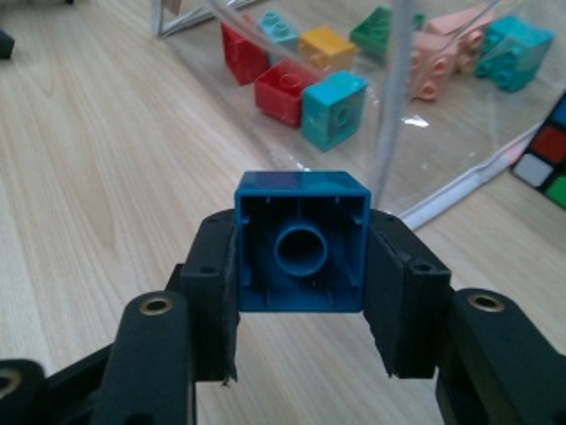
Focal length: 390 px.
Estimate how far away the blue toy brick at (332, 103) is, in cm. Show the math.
Actual size ≈ 4.4 cm
Edges: (324, 150), (338, 71)
Size in pixels = √((338 − 324)² + (150 − 71)²) = 80 px
Distance = focal length × actual size ÷ size in pixels = 390 × 4.4 ÷ 80 = 21.5 cm
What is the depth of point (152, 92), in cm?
26.1
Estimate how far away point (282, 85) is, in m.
0.23
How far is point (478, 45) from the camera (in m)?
0.24
